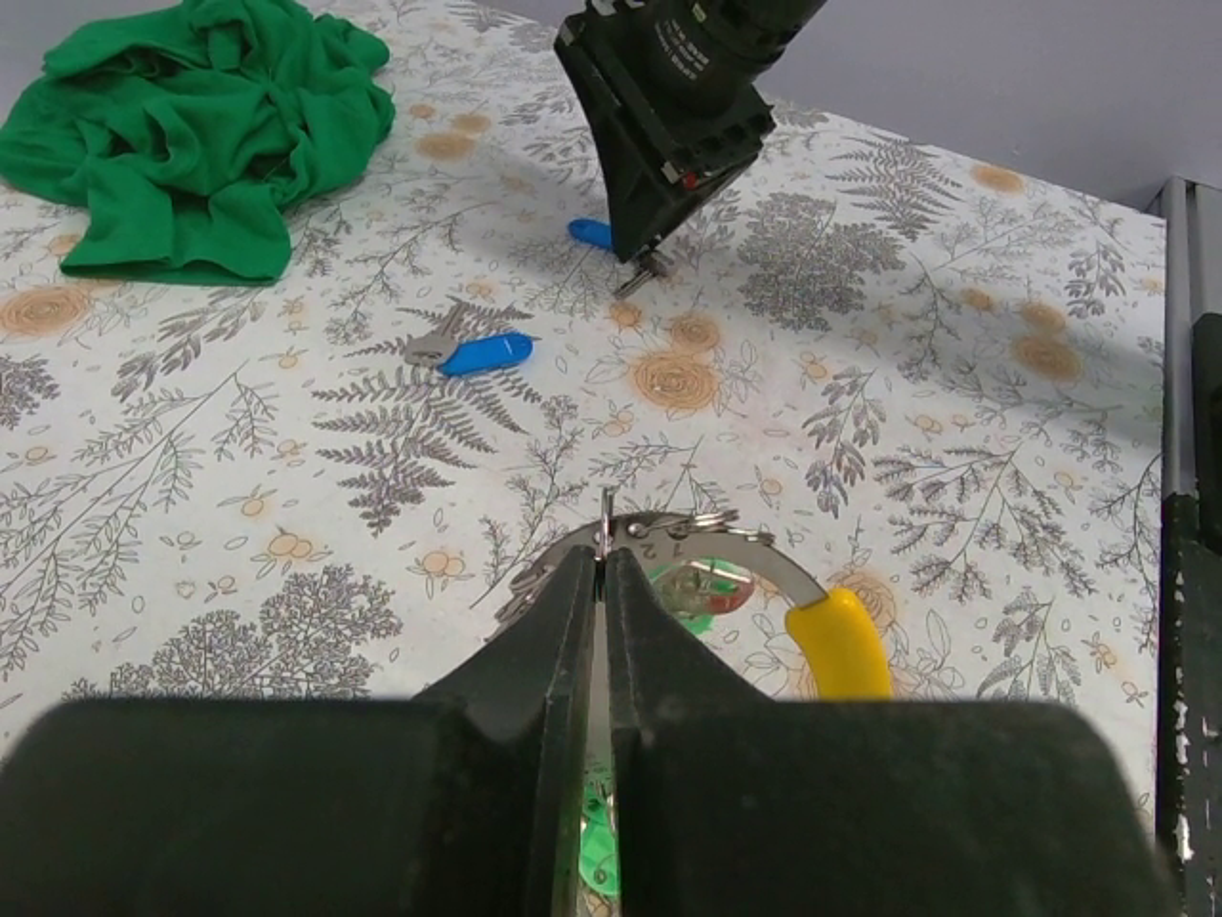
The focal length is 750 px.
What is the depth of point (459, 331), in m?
0.382
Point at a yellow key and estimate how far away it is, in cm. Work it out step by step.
Position in the image: (837, 642)
Opposite edges: (810, 667), (879, 634)
Size in pixels = √((879 − 810)² + (667 − 634)²) = 76 px
Real size ≈ 1.6 cm
Distance from the camera = focal length × real size / size in pixels = 750 × 1.6 / 76 = 15.8 cm
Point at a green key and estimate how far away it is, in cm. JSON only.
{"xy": [711, 595], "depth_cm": 15.5}
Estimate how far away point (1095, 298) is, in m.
0.463
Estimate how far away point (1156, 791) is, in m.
0.259
